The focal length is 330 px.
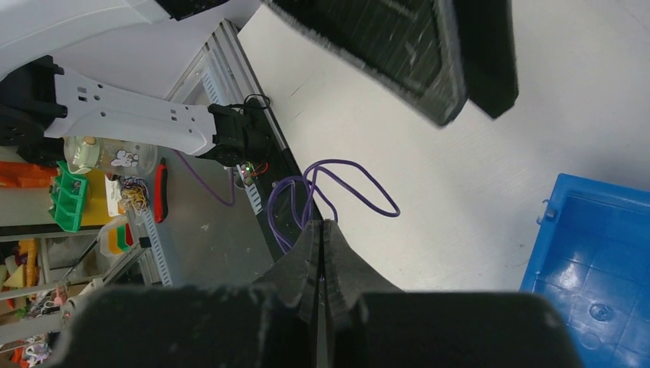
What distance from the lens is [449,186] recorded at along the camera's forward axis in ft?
1.426

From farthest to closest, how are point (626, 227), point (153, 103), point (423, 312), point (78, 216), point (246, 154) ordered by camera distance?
point (78, 216) → point (246, 154) → point (153, 103) → point (626, 227) → point (423, 312)

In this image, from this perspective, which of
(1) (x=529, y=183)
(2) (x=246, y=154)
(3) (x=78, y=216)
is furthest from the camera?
(3) (x=78, y=216)

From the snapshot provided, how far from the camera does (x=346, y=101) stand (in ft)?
1.740

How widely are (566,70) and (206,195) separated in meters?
0.658

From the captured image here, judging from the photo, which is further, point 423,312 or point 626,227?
point 626,227

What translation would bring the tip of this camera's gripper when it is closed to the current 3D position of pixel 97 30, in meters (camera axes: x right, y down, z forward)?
(-0.161, -0.129, 0.087)

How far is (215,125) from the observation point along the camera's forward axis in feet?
1.726

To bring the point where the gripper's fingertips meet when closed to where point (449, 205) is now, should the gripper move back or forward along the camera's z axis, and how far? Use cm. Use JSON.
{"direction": "forward", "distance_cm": 28.4}

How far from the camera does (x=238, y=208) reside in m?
0.667

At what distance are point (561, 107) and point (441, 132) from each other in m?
0.135

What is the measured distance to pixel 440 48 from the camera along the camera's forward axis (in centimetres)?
10.1

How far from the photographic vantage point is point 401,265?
0.469 m

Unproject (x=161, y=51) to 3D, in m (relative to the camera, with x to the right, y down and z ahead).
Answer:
(-0.356, -0.293, 0.725)

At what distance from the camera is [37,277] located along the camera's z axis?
2.331 meters

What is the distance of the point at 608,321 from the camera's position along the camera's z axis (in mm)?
335

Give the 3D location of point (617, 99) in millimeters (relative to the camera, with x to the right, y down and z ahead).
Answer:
(308, -88, 338)

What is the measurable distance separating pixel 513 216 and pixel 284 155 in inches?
14.77

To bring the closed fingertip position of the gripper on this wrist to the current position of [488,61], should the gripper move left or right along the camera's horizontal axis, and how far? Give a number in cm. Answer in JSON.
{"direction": "right", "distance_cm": 7.6}

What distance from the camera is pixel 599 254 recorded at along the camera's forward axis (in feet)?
1.113

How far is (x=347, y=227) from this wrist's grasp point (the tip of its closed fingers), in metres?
0.377

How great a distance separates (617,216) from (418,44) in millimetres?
363

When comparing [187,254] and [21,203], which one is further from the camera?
[21,203]

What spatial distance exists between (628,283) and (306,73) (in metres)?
0.512

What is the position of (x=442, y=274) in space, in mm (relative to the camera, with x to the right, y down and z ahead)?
(160, 120, 436)

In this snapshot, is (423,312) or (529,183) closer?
(423,312)

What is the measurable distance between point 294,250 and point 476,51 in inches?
4.78
